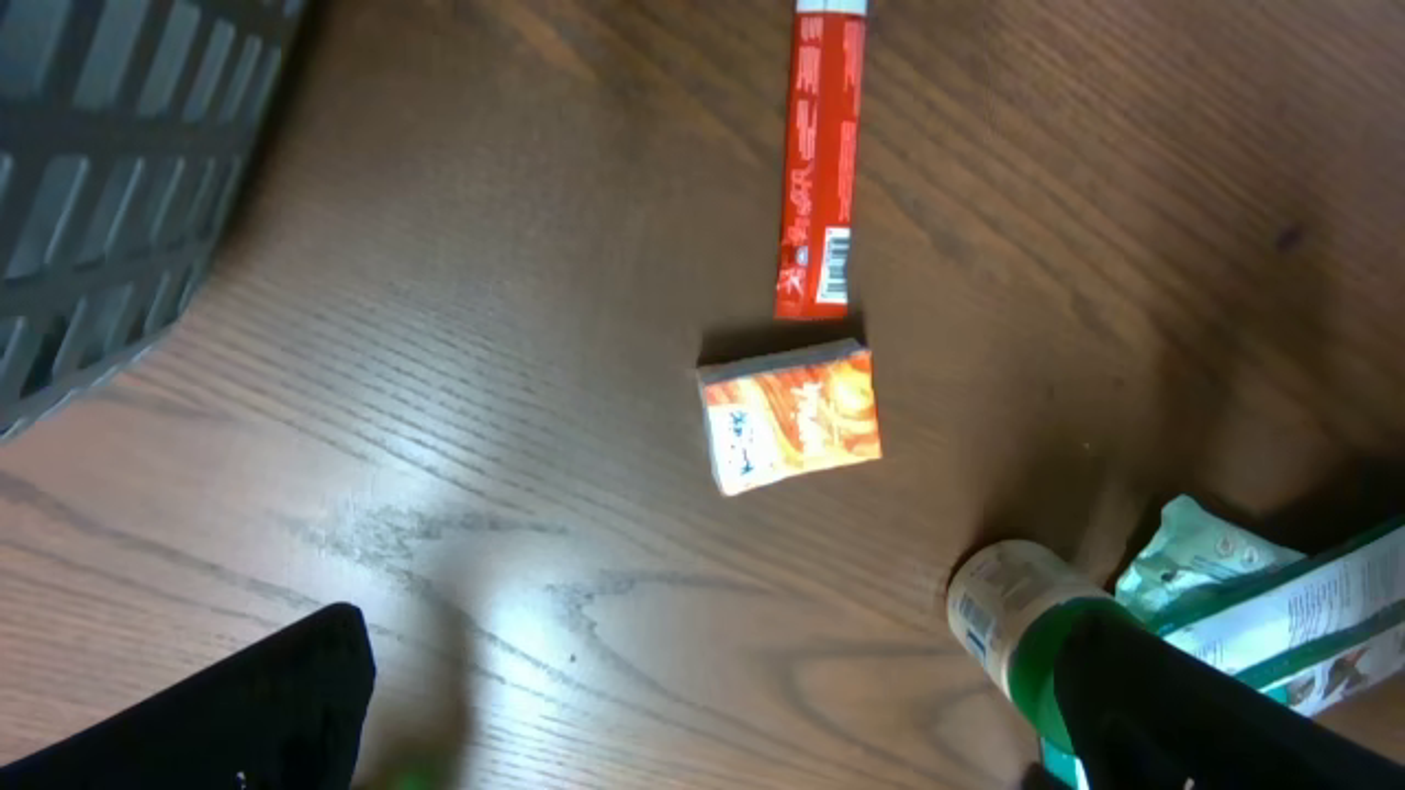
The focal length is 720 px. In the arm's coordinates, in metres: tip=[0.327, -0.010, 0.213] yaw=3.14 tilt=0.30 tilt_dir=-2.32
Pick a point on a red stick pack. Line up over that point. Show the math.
Red stick pack: at (826, 51)
Going straight down, the gripper lands at: (599, 352)
Gap right in the picture ≈ 0.093 m
Gap up in the picture ≈ 0.123 m
Picture right, in the arm's axes = (cos(yaw), sin(yaw)) = (cos(3.14), sin(3.14)) = (-1.000, 0.002)
Picture up, in the arm's axes = (-sin(yaw), cos(yaw)) = (-0.002, -1.000)
Move = gap right × picture right + gap up × picture up = 0.093 × (-1.000, 0.002) + 0.123 × (-0.002, -1.000) = (-0.093, -0.123) m
Goal = tip + move = (0.327, -0.010) + (-0.093, -0.123) = (0.234, -0.133) m
Length of the move = √((-0.093)² + (-0.123)²) = 0.154 m
Lined up already (within 0.02 m)? 0.154 ≥ 0.02, so no
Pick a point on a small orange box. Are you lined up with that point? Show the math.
Small orange box: at (793, 407)
Going straight down, the gripper lands at: (599, 352)
Gap right in the picture ≈ 0.078 m
Gap up in the picture ≈ -0.019 m
Picture right, in the arm's axes = (cos(yaw), sin(yaw)) = (cos(3.14), sin(3.14)) = (-1.000, 0.002)
Picture up, in the arm's axes = (-sin(yaw), cos(yaw)) = (-0.002, -1.000)
Move = gap right × picture right + gap up × picture up = 0.078 × (-1.000, 0.002) + (-0.019) × (-0.002, -1.000) = (-0.078, 0.019) m
Goal = tip + move = (0.327, -0.010) + (-0.078, 0.019) = (0.249, 0.009) m
Length of the move = √((-0.078)² + 0.019²) = 0.080 m
Lined up (within 0.02 m)? 0.080 ≥ 0.02, so no
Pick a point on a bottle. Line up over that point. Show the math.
Bottle: at (1021, 595)
Going straight down, the gripper lands at: (599, 352)
Gap right in the picture ≈ 0.185 m
Gap up in the picture ≈ -0.109 m
Picture right, in the arm's axes = (cos(yaw), sin(yaw)) = (cos(3.14), sin(3.14)) = (-1.000, 0.002)
Picture up, in the arm's axes = (-sin(yaw), cos(yaw)) = (-0.002, -1.000)
Move = gap right × picture right + gap up × picture up = 0.185 × (-1.000, 0.002) + (-0.109) × (-0.002, -1.000) = (-0.185, 0.109) m
Goal = tip + move = (0.327, -0.010) + (-0.185, 0.109) = (0.142, 0.099) m
Length of the move = √((-0.185)² + 0.109²) = 0.215 m
Lined up already (within 0.02 m)? 0.215 ≥ 0.02, so no
